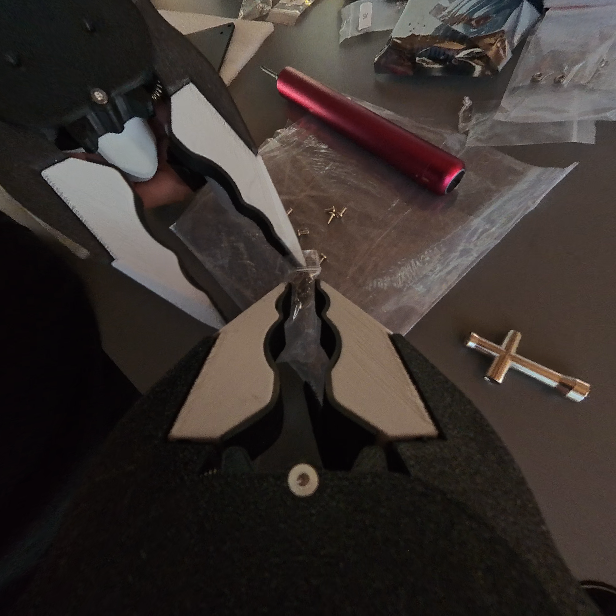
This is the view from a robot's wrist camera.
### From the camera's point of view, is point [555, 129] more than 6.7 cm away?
Yes.

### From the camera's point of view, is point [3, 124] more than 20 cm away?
No.

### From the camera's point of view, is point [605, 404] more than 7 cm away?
Yes.

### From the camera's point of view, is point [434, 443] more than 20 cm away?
No.

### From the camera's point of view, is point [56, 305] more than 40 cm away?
No.

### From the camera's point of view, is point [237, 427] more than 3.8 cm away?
Yes.

